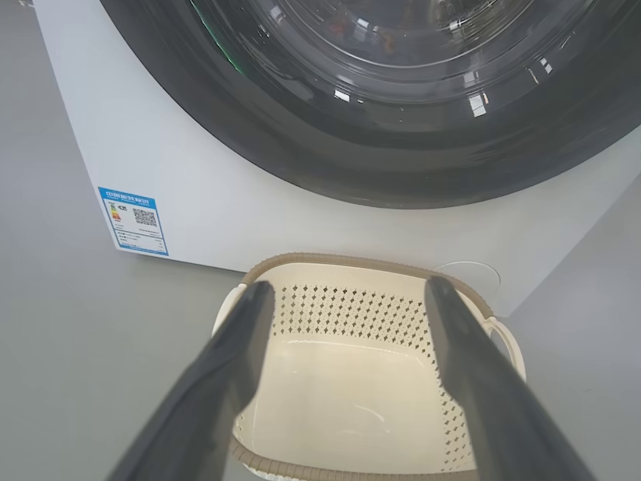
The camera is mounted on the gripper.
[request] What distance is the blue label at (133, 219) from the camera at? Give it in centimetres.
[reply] 48.8 cm
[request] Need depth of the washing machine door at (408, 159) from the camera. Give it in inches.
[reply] 13.0 in
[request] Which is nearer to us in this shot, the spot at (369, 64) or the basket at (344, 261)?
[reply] The spot at (369, 64)
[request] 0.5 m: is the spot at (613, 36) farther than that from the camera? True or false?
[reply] False
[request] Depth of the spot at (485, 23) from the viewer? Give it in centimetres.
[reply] 29.0 cm
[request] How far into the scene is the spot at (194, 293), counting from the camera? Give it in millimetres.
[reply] 536 mm
